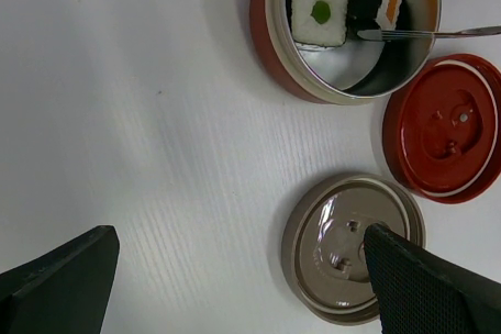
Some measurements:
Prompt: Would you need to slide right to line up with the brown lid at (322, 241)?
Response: Yes.

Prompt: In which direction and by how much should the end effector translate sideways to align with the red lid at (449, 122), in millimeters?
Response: right: 171

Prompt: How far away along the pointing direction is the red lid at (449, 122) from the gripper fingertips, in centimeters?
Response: 17.7

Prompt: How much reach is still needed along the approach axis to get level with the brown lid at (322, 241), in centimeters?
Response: 9.1

